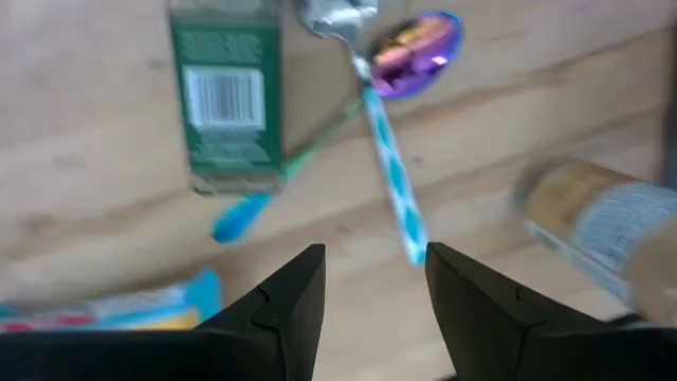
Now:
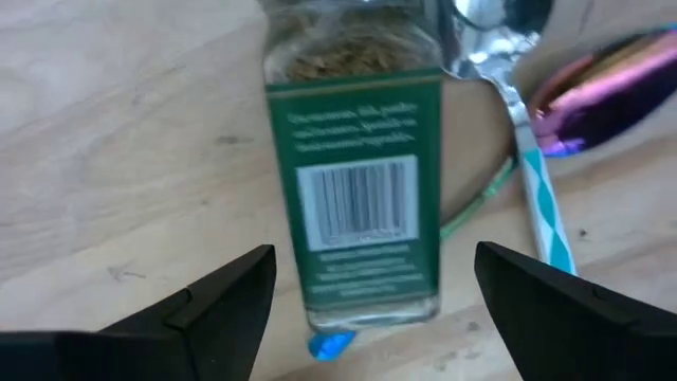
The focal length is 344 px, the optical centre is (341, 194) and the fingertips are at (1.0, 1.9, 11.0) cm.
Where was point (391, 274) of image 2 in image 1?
[248, 153]
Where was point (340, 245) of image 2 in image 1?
[213, 126]
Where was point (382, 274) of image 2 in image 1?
[241, 152]
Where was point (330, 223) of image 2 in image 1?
[207, 109]
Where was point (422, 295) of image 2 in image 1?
[271, 171]
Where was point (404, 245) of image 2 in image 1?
[256, 133]
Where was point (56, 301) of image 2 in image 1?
out of view
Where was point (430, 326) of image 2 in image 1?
[308, 227]
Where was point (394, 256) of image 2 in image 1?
[248, 140]
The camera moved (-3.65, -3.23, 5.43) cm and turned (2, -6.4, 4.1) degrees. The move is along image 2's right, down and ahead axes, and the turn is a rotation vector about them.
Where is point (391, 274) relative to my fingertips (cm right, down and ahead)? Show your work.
Same point in image 1: (248, 153)
Lens distortion: small
With the camera's turn undone = (248, 153) rotated by (-2, 6.4, -4.1) degrees = (286, 171)
Parallax in x = 286 − 391 = -105 px
Pixels from centre = 286 − 341 = -55 px
Depth = (focal length × move right − pixels from centre × move ahead) / parallax = (344 × (-3.65) − (-55) × 5.43) / (-105) = (-1255.6 − (-298.65)) / (-105) = -956.95 / (-105) = 9.1 cm
Right of the camera = (x − centre x) × depth / focal length = (391 − 341) × 9.1 / 344 = 1.3 cm
Down from the camera = (y − centre y) × depth / focal length = (274 − 194) × 9.1 / 344 = 2.1 cm
From the fingertips = (right, down, depth) − fingertips = (1.3, 2.1, 9.1) − (1.0, 1.9, 11.0) = (0.3, 0.2, -1.9) cm
Between the fingers? yes
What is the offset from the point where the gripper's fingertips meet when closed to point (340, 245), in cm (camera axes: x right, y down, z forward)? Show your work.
Same point in image 1: (213, 126)
Lens distortion: small
With the camera's turn undone = (213, 126) rotated by (-2, 6.4, -4.1) degrees = (252, 148)
Parallax in y = 148 − 245 = -97 px
Pixels from centre = 148 − 194 = -46 px
Depth = (focal length × move down − pixels from centre × move ahead) / parallax = (344 × (-3.23) − (-46) × 5.43) / (-97) = (-1111.12 − (-249.78)) / (-97) = -861.34 / (-97) = 8.9 cm
Right of the camera = (x − centre x) × depth / focal length = (340 − 341) × 8.9 / 344 = 0.0 cm
Down from the camera = (y − centre y) × depth / focal length = (245 − 194) × 8.9 / 344 = 1.3 cm
From the fingertips = (right, down, depth) − fingertips = (0.0, 1.3, 8.9) − (1.0, 1.9, 11.0) = (-1.0, -0.6, -2.1) cm
Between the fingers? maybe
